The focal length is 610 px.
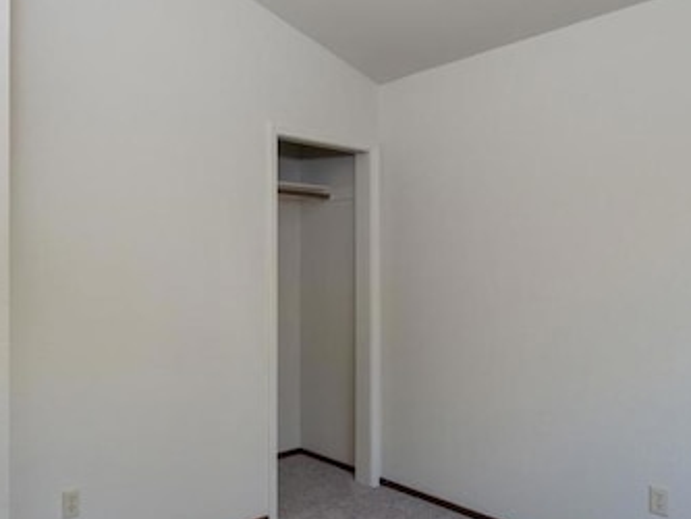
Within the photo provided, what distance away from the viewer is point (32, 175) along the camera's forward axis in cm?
217

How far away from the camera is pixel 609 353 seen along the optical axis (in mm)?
2986

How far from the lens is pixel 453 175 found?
3.51 meters

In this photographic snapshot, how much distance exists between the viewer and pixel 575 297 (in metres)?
3.08

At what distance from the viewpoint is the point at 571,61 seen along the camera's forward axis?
3.12 m

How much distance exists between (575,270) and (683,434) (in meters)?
0.79

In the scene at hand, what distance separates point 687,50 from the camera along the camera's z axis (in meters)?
2.83

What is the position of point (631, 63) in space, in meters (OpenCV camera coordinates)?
(1.17, -0.83, 2.95)

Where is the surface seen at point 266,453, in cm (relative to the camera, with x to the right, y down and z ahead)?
(-42, 101, 310)

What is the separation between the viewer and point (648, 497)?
113 inches

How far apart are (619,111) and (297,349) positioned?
240cm

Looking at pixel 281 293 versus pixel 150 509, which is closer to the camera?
pixel 150 509

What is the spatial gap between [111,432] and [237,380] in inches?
28.4

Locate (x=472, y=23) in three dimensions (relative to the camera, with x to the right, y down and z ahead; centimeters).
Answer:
(56, -112, 315)

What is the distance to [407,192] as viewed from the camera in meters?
3.69

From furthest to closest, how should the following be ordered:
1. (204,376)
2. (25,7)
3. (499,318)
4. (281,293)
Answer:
(281,293), (499,318), (204,376), (25,7)

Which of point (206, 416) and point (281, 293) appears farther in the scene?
point (281, 293)

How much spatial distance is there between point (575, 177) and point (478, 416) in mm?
1281

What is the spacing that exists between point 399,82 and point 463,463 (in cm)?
218

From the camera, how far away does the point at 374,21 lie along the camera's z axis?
319 cm

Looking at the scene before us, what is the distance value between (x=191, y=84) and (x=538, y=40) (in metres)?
1.67

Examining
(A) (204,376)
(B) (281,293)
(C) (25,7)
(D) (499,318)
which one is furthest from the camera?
(B) (281,293)

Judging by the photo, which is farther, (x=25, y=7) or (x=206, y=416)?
(x=206, y=416)
